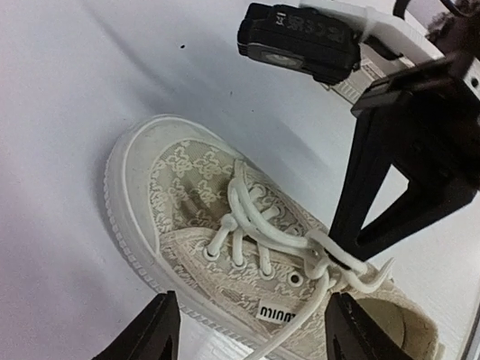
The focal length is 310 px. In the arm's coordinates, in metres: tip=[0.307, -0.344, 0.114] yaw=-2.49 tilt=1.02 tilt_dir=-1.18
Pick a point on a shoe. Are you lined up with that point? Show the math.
Shoe: pixel (207, 230)
Where the gripper would land if lowered vertically: (210, 307)
Error right in the image ~ -0.005 m
Error up in the image ~ 0.041 m
Image right, in the arm's axes = (cos(yaw), sin(yaw)) = (cos(-2.49), sin(-2.49)) = (-0.795, -0.606)
Image up, in the arm's axes = (-sin(yaw), cos(yaw)) = (0.606, -0.795)
Move = error right * image right + error up * image up = -0.005 * (-0.795, -0.606) + 0.041 * (0.606, -0.795) = (0.029, -0.030) m
New position = tip + move = (0.307, -0.344) + (0.029, -0.030) = (0.336, -0.374) m
Distance to move = sqrt(0.029**2 + (-0.030)**2) = 0.042 m
Lined up (within 0.02 m)? 0.042 >= 0.02, so no
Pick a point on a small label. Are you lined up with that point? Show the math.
Small label: pixel (271, 313)
Where the gripper would land if lowered vertically: (210, 307)
Error right in the image ~ 0.028 m
Error up in the image ~ -0.003 m
Image right, in the arm's axes = (cos(yaw), sin(yaw)) = (cos(-2.49), sin(-2.49)) = (-0.795, -0.606)
Image up, in the arm's axes = (-sin(yaw), cos(yaw)) = (0.606, -0.795)
Move = error right * image right + error up * image up = 0.028 * (-0.795, -0.606) + (-0.003) * (0.606, -0.795) = (-0.024, -0.015) m
New position = tip + move = (0.307, -0.344) + (-0.024, -0.015) = (0.283, -0.359) m
Distance to move = sqrt((-0.024)**2 + (-0.015)**2) = 0.028 m
Lined up (within 0.02 m)? 0.028 >= 0.02, so no
